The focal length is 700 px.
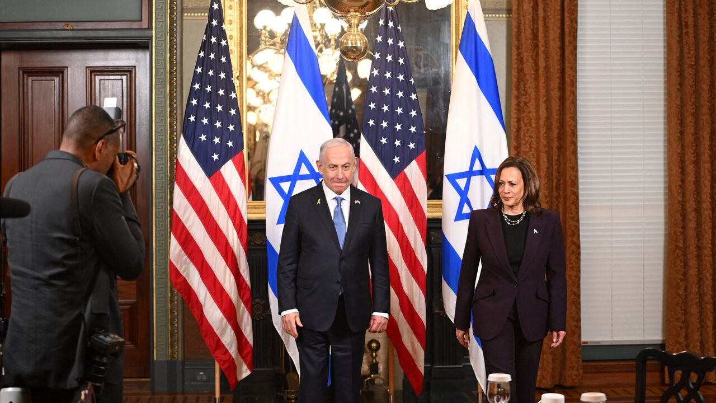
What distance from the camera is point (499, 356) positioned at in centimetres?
338

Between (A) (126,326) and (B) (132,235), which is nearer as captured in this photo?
(B) (132,235)

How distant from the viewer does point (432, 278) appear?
5.22 meters

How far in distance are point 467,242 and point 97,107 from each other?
6.56 ft

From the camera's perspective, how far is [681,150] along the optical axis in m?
5.38

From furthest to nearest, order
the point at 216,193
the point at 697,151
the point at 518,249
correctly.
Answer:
1. the point at 697,151
2. the point at 216,193
3. the point at 518,249

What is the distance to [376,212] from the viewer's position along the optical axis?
3.81m

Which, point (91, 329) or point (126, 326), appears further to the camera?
point (126, 326)

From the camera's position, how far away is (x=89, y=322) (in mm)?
2330

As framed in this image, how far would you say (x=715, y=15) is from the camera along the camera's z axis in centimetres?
537

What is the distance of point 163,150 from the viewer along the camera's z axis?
515 cm

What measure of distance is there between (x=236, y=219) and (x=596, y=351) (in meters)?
3.02

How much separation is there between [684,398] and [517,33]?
341 cm

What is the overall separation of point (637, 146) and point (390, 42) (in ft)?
7.29

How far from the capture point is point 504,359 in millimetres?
3385

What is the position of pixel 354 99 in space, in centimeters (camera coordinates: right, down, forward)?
(-3, -76, 518)

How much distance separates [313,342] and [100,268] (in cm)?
155

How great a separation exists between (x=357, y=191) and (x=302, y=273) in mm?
542

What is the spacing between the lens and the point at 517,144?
5.24 m

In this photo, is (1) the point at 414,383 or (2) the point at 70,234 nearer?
(2) the point at 70,234

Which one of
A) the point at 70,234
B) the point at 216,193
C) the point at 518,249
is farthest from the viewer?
the point at 216,193

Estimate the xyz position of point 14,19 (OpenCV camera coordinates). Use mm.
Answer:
(-2552, -1350, 5176)

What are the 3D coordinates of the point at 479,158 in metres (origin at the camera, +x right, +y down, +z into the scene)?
(0.82, -0.29, 4.69)
